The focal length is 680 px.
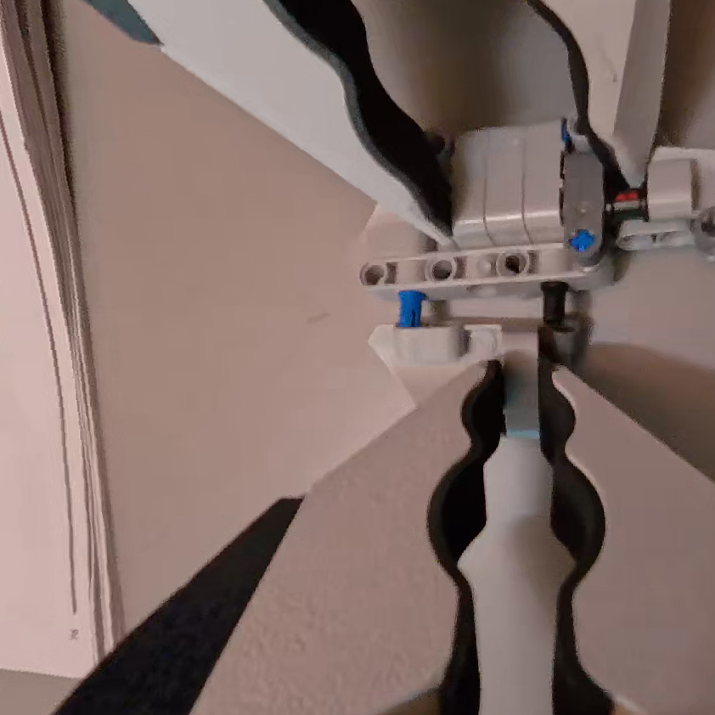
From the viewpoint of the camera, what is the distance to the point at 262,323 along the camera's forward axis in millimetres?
183

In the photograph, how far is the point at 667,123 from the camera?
138mm

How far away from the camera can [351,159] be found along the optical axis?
0.417 feet

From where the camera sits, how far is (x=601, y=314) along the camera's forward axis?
0.145 m

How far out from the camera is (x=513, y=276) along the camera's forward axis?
0.463 ft

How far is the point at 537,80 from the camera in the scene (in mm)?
150

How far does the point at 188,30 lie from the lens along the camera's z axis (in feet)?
0.372

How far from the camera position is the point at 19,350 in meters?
0.211
